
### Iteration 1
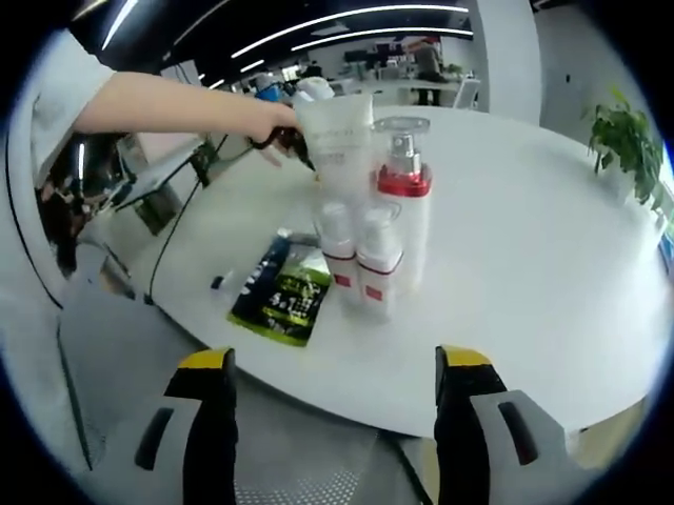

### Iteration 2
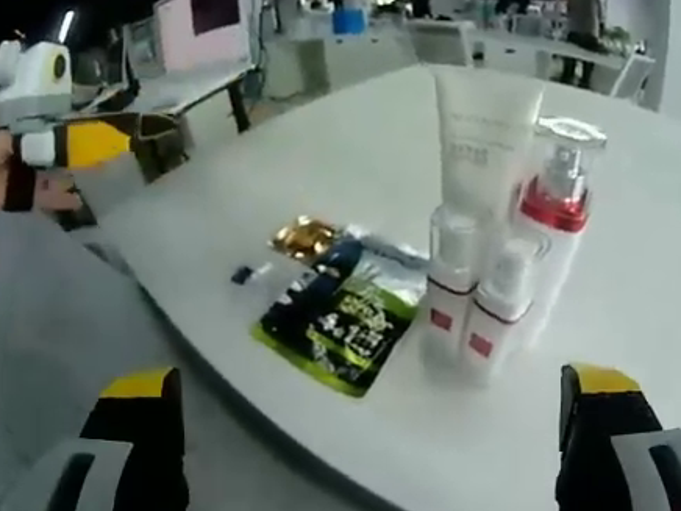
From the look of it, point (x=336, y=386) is 22.6 cm from the camera.
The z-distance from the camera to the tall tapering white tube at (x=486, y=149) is 15.7 cm.
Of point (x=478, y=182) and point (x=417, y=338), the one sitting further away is point (x=417, y=338).
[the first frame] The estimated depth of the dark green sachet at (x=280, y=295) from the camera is 25.6 cm.
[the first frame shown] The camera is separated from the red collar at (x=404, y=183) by 14.1 cm.
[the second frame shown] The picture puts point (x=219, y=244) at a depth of 37.6 cm.
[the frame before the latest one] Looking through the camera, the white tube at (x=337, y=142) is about 14.7 cm away.
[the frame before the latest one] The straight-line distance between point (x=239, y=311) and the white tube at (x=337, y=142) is 22.0 cm.
